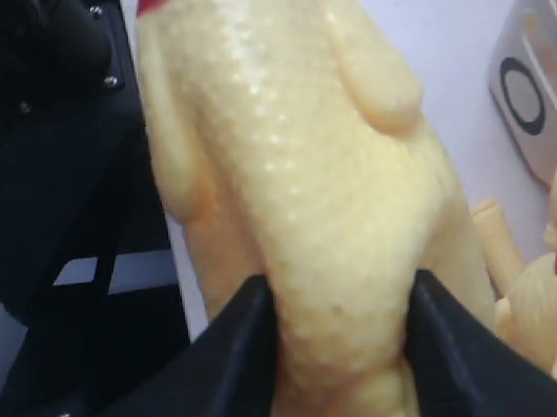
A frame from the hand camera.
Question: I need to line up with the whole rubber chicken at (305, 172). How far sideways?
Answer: 0.8 centimetres to the left

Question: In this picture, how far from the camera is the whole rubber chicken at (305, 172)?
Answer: 10.5 centimetres

